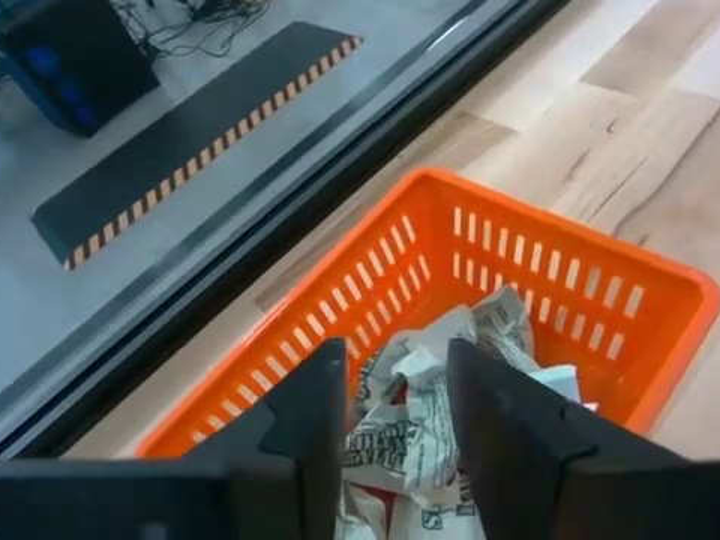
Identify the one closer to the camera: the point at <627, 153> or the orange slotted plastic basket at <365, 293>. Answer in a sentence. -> The nearer one is the orange slotted plastic basket at <365, 293>.
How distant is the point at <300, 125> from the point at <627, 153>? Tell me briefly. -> Around 1.654 m.
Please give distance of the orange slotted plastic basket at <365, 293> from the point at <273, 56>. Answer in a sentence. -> My estimate is 2.191 m.
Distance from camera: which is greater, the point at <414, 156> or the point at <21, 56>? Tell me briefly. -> Probably the point at <21, 56>.
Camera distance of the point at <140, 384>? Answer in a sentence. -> I'd say 0.233 m.
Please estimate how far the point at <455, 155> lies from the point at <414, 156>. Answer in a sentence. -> They're about 0.023 m apart.
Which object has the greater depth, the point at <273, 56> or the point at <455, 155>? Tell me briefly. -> The point at <273, 56>, I'd say.
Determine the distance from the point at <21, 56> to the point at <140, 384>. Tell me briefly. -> Just about 2.209 m.
